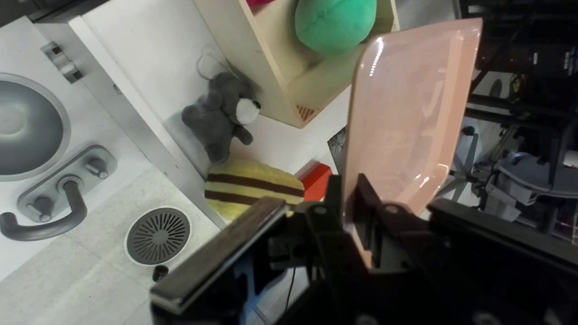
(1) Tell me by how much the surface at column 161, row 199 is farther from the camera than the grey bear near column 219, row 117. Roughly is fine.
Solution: From the viewpoint, the surface at column 161, row 199 is farther than the grey bear near column 219, row 117 by approximately 89 centimetres.
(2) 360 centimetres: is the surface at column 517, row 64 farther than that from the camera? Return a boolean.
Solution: False
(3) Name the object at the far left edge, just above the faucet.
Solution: A round grey sink basin
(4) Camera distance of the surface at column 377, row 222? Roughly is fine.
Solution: Looking through the camera, the surface at column 377, row 222 is about 13 centimetres away.
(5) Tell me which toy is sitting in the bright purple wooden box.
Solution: The wooden box isn't purple, it's light tan; a green plush is in it.
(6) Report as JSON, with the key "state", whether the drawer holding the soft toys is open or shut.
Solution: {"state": "open"}
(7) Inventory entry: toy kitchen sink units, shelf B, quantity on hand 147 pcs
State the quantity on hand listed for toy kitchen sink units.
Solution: 147 pcs
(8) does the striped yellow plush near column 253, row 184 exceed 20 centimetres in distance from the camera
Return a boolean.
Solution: True
